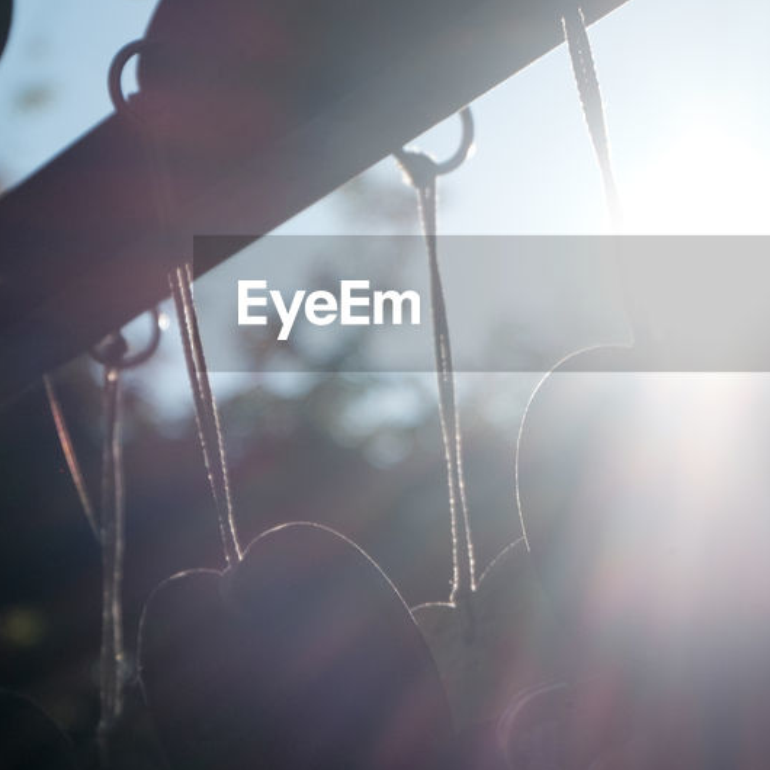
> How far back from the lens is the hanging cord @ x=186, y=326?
~36.1 cm
